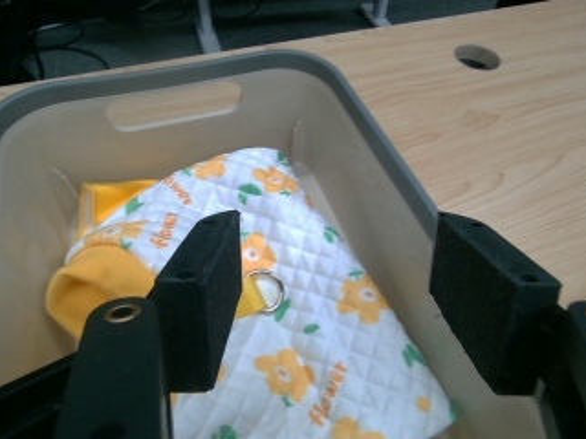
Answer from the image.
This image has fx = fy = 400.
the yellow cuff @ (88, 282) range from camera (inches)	7
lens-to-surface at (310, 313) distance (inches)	8
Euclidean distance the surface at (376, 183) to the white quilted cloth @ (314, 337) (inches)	3
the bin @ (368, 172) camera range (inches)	9
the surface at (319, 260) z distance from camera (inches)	9
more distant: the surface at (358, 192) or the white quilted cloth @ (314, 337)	surface at (358, 192)
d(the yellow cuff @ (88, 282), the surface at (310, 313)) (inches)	4
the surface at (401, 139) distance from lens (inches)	13
